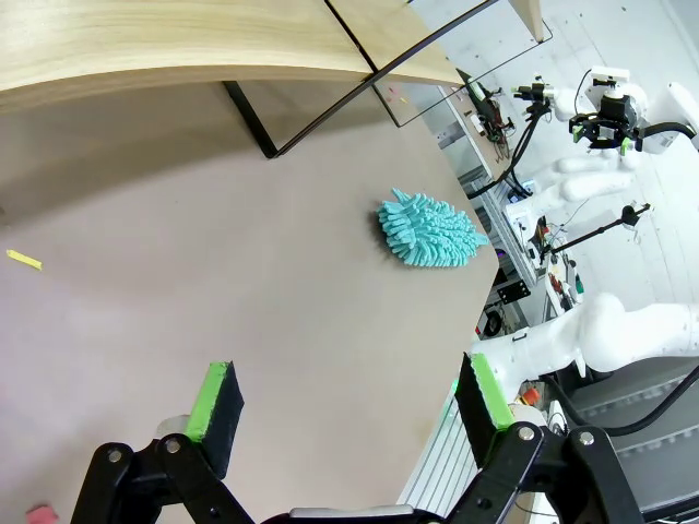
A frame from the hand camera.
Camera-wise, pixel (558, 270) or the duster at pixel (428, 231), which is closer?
Should be the duster at pixel (428, 231).
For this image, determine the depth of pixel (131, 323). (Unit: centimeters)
Estimated at 25.7 cm.
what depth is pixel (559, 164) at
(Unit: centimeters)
223.7 cm from the camera.
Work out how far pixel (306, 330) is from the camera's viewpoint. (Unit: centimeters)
I'd estimate 38.7 cm.
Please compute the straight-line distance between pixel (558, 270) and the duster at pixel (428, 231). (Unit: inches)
Best guess: 70.5 in.
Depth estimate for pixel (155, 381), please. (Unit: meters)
Roughly 0.255 m from the viewpoint.
